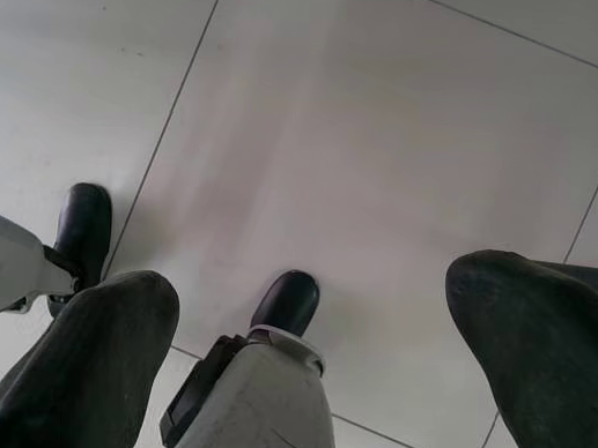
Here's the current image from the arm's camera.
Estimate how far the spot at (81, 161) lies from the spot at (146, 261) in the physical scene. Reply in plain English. In the real scene, the spot at (146, 261) and the spot at (81, 161) are separated by 6.4 in, point to point.
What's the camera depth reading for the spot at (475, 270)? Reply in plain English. The camera's distance to the spot at (475, 270) comes out to 3.6 in.
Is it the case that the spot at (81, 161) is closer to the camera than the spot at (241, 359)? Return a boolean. false
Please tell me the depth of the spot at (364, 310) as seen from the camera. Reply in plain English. The spot at (364, 310) has a depth from the camera of 24.6 in.
